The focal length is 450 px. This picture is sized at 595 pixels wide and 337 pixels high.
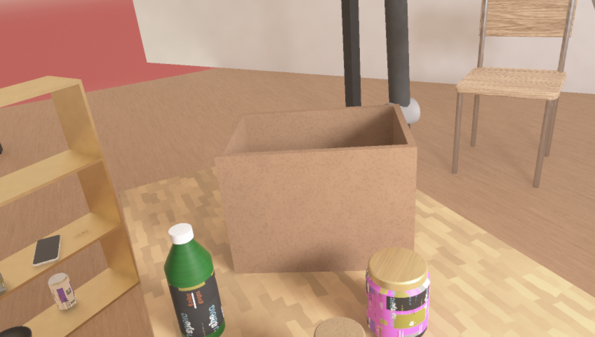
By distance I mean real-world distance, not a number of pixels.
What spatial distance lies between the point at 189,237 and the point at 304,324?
0.215 meters

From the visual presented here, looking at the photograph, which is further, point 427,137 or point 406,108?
point 427,137

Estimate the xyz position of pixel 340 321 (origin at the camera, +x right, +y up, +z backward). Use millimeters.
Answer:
(50, -177, -521)

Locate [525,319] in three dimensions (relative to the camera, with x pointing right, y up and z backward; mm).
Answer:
(318, -210, -624)

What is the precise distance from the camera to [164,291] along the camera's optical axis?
74.4 centimetres

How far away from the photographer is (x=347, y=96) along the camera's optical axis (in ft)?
8.497

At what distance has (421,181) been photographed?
2282 millimetres

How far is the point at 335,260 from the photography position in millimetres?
743

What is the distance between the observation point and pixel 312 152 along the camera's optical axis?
0.661 meters

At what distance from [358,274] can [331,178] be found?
0.587 feet

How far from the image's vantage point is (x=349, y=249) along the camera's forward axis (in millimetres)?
731

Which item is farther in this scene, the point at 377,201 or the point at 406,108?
the point at 406,108

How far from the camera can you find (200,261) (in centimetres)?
59.1

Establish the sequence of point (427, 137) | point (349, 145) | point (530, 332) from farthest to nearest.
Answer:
point (427, 137) → point (349, 145) → point (530, 332)

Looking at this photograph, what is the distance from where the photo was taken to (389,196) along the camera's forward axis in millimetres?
683

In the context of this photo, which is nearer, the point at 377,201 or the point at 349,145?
the point at 377,201

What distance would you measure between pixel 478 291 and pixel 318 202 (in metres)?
0.277

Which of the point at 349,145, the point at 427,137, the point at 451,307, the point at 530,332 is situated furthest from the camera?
the point at 427,137

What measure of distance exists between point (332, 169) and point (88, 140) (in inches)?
44.64

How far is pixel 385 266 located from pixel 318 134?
13.06 inches

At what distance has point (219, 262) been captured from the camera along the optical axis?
80.3cm

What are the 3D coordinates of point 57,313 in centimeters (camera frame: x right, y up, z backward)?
(-86.1, -52.0, -161.1)

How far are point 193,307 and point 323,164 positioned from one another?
0.885 ft
